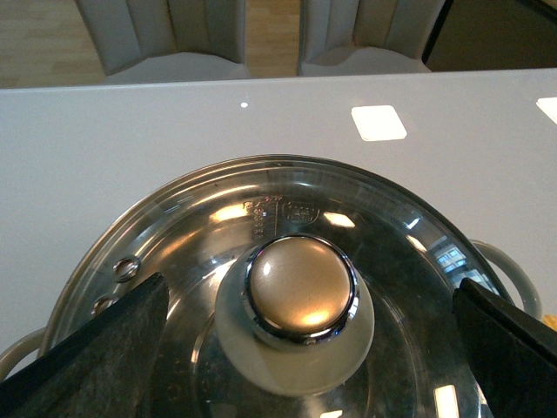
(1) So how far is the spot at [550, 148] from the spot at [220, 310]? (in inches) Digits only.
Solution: 22.5
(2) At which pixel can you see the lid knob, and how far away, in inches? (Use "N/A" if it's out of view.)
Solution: [300, 300], 4.7 inches
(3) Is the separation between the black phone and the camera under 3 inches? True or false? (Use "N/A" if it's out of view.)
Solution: N/A
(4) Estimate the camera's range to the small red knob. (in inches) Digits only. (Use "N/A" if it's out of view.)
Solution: N/A
